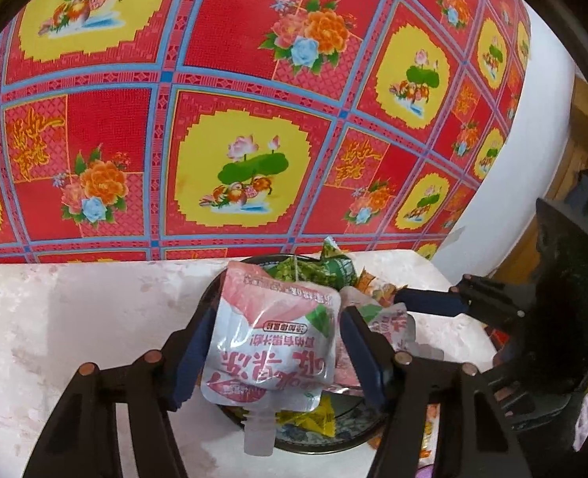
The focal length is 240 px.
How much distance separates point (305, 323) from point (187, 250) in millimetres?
155

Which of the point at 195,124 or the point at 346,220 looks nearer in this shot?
the point at 195,124

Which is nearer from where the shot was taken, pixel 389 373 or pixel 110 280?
pixel 389 373

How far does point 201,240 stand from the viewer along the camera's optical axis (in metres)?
0.220

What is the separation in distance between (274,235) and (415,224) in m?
0.259

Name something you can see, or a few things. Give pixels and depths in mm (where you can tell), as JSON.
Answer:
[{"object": "pink jelly pouch", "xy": [275, 344], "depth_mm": 104}, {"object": "pale marbled table", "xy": [70, 312]}]

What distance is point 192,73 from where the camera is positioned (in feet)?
0.399

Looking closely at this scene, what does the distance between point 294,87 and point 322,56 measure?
1.41 inches

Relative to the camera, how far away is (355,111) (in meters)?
0.193

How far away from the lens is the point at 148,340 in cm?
13.4

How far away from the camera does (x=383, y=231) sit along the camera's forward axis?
13.62 inches

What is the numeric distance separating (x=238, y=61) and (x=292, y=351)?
179mm

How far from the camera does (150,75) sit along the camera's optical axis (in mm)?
109

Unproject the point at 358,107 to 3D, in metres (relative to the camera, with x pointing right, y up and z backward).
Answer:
(0.060, 0.119, -0.192)

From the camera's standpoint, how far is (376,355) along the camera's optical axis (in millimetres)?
78

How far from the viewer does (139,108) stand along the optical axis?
0.120m

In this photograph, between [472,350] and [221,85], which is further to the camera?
[472,350]

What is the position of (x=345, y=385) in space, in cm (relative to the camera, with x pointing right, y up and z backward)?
(3.0, -8.1, -11.4)
